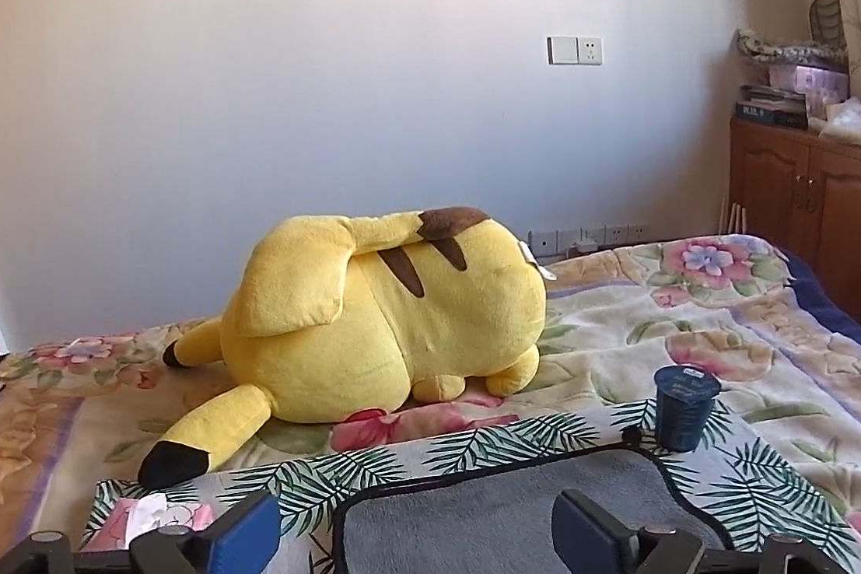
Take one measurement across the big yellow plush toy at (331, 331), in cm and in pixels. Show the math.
Physical size ≈ 23.6 cm
Endpoints: (301, 216), (354, 418)
Size in the image = √((354 − 301)² + (418 − 216)²) = 209 px
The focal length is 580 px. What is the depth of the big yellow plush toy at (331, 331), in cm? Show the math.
Depth = focal length × physical size / size in the image = 580 × 23.6 / 209 = 65.5 cm
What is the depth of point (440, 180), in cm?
161.6
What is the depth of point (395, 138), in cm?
154.2
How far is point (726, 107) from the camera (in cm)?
160.1
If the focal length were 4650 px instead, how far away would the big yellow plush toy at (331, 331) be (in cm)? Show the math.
Depth = focal length × physical size / size in the image = 4650 × 23.6 / 209 = 525.1 cm
